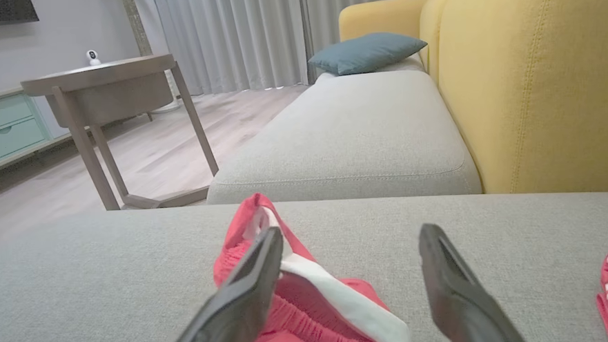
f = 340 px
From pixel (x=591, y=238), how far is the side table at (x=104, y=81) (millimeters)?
~1196 mm
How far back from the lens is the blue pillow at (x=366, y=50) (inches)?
It's roughly 66.5 in from the lens.
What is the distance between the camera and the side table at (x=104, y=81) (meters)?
1.072 m, roughly.
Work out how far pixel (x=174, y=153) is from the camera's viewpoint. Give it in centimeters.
Around 223.5 cm.
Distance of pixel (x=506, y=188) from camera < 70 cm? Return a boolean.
true
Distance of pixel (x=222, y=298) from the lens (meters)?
0.080 m.
